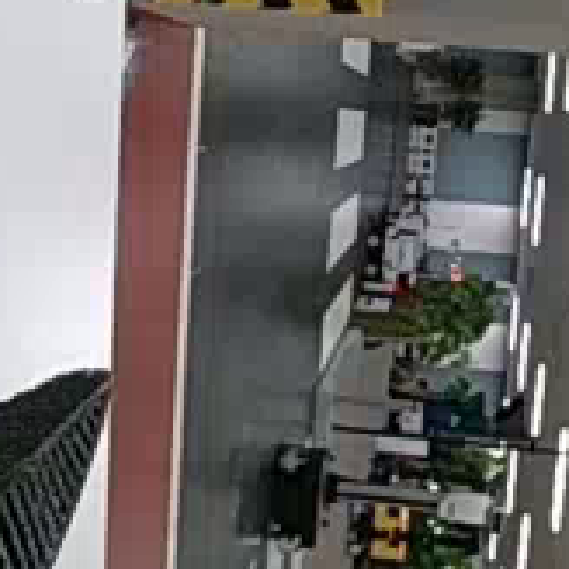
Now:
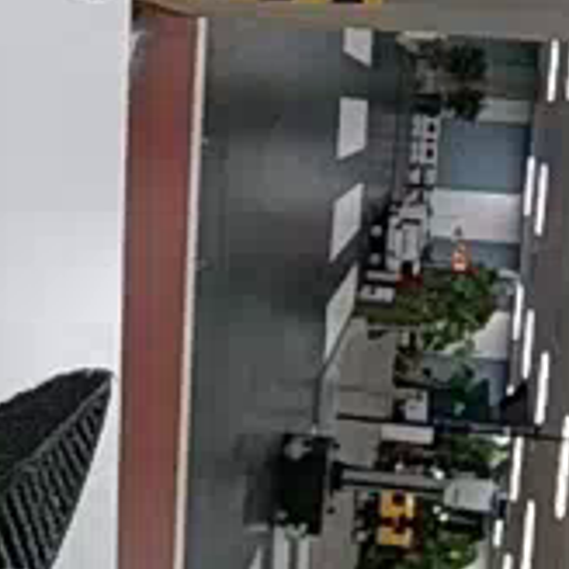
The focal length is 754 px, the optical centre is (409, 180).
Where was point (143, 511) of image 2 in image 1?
[135, 523]
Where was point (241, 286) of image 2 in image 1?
[236, 296]
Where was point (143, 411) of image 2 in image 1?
[136, 421]
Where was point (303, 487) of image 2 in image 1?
[297, 499]
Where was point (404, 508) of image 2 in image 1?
[398, 521]
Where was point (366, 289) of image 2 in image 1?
[362, 300]
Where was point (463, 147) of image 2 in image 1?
[460, 158]
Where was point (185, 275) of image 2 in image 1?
[180, 285]
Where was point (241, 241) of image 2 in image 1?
[237, 250]
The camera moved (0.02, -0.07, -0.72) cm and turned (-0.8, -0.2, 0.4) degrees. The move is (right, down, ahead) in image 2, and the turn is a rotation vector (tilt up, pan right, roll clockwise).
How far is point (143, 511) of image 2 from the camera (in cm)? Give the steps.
In image 1: (135, 523)
Lens distortion: small
Without the rotation = (135, 523) rotated by (0.8, 0.2, -0.4) degrees = (142, 512)
Parallax in x = 142 − 143 = -1 px, too small to triangulate
Depth ≈ 280.9 cm
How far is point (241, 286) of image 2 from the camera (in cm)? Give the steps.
In image 1: (236, 296)
Lens distortion: small
Without the rotation = (236, 296) rotated by (0.8, 0.2, -0.4) degrees = (240, 286)
Parallax in x = 240 − 241 = -1 px, too small to triangulate
Depth ≈ 389.4 cm
